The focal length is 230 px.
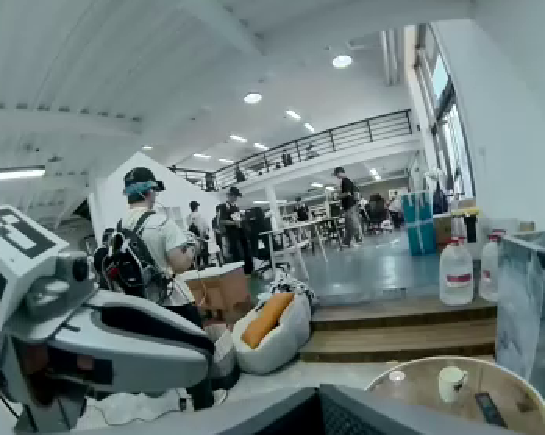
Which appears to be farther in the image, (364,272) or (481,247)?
(364,272)

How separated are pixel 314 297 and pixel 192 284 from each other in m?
1.363

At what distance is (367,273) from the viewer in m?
2.654

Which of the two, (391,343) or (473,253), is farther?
(473,253)

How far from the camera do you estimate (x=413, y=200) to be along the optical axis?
9.427 ft

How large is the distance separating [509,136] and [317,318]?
231.1cm

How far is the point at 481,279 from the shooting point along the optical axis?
4.371ft

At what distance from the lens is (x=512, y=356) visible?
642mm

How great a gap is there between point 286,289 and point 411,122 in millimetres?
6843

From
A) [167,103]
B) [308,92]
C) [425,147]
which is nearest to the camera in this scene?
[167,103]

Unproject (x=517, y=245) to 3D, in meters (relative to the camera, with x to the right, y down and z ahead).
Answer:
(1.071, 0.068, 0.694)

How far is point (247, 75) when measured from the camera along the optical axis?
91.30 inches

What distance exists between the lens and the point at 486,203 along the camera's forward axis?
6.758 ft

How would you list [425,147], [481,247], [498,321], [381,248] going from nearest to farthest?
[498,321] → [481,247] → [381,248] → [425,147]

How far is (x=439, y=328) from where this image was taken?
4.194ft

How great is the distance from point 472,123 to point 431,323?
2347mm

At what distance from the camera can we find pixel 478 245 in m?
1.592

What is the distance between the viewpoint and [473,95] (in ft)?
6.124

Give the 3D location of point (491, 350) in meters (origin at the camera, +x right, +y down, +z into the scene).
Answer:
(1.348, 0.783, 0.905)

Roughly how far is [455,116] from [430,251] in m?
2.623

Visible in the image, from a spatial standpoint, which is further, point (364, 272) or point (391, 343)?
point (364, 272)

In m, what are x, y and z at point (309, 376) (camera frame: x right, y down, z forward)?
(0.223, 1.096, 1.371)

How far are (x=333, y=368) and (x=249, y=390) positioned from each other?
0.634 m
